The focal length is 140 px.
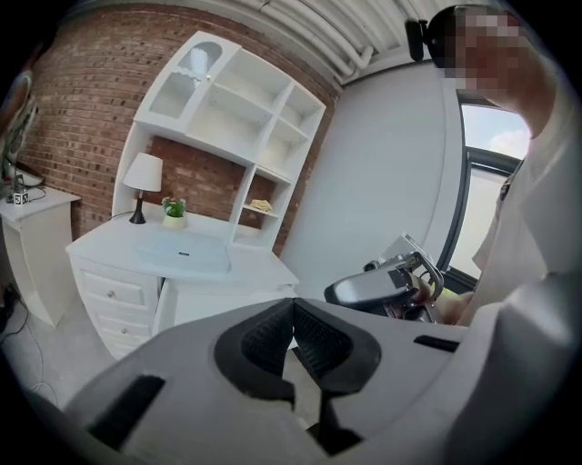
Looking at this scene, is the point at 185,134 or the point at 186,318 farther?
the point at 185,134

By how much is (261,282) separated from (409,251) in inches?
21.63

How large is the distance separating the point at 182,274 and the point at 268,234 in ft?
2.102

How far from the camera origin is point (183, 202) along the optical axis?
0.704m

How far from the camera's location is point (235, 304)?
19.09 inches

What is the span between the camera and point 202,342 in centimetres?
4.5

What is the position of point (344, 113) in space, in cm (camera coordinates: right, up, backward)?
(52.8, 118.6, -107.2)

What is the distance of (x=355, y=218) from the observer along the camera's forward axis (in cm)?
85.8

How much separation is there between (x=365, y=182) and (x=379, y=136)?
37.8cm

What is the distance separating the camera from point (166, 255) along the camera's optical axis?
0.421 m

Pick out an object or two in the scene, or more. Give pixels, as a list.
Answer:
- lamp (144, 178)

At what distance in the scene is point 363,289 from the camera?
10.8 cm

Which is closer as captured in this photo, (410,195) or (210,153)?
(410,195)

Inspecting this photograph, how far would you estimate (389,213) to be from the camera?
2.248 feet

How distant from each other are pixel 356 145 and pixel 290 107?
0.617 meters

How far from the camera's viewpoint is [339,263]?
0.884 m

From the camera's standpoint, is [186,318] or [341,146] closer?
[186,318]

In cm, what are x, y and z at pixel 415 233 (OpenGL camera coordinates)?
(63.2, -1.5, -56.2)
